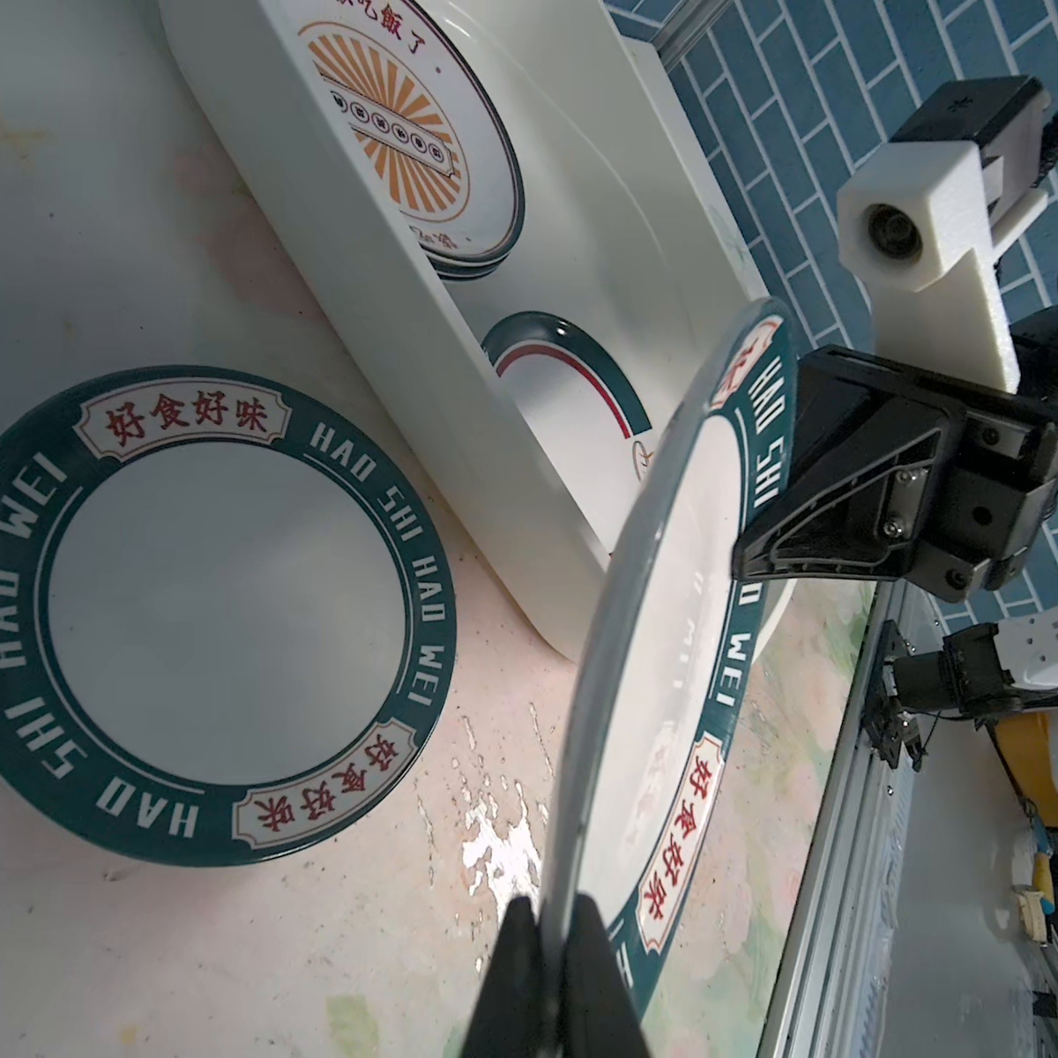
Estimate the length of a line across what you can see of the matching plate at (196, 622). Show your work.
Physical size ≈ 17.5 cm
Edge pixels: (194, 366), (194, 866)
Size in the image = 866 - 366 = 500 px
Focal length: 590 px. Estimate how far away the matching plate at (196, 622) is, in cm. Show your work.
Distance from the camera = focal length · physical size / size in the image = 590 · 17.5 / 500 = 20.6 cm
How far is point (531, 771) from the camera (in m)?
0.321
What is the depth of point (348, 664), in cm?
26.2
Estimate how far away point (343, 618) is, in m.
0.266
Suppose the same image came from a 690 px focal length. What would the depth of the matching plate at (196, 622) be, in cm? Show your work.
Distance from the camera = focal length · physical size / size in the image = 690 · 17.5 / 500 = 24.1 cm
